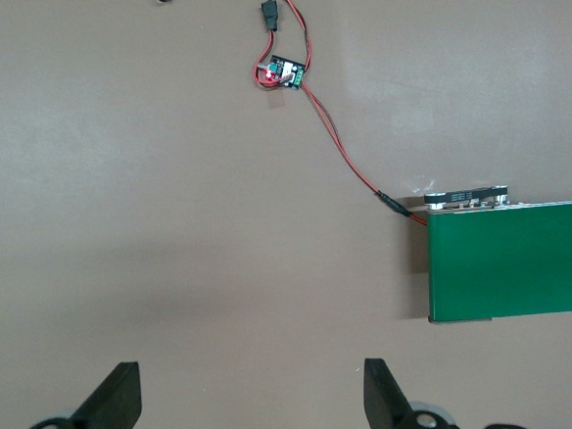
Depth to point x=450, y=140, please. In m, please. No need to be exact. 0.55
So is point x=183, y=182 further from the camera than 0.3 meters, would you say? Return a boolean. True
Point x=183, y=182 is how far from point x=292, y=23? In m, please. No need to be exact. 0.27
